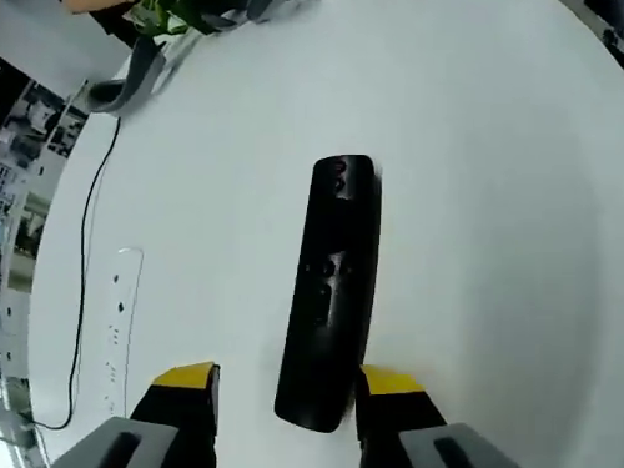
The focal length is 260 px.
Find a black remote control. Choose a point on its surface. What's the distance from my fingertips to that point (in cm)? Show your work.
Where the fingertips would meet: at (282, 332), depth ~ 12.4 cm
Black remote control: at (331, 287), depth ~ 12.7 cm
Forward = object depth - fingertip depth = 12.7 - 12.4 = 0.3 cm
Right of the fingertips ~ 2.4 cm
Down from the fingertips ~ -2.2 cm
Straight-line distance = sqrt(forward**2 + right**2 + down**2) = sqrt(0.3**2 + 2.4**2 + (-2.2)**2) = 3.3 cm
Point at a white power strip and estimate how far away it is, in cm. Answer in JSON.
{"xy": [120, 315], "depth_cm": 22.3}
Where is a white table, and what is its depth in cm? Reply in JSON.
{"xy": [501, 165], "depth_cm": 11.8}
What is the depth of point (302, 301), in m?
0.13
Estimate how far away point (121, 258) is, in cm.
24.6
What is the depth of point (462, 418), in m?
0.09
